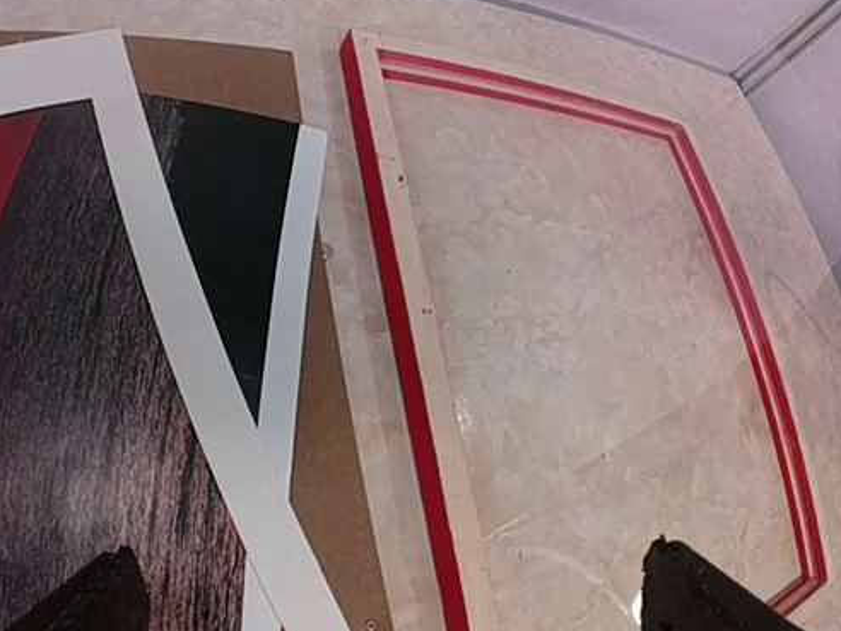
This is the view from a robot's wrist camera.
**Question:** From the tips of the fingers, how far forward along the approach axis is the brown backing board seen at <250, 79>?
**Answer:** About 28.3 centimeters along the axis.

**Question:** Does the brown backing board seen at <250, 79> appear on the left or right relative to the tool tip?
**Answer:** My answer: left.

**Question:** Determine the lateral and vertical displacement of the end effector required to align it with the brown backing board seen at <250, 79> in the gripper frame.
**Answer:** Go 7.5 centimeters left and 5.2 centimeters up.

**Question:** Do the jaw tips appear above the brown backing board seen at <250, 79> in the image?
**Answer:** No.

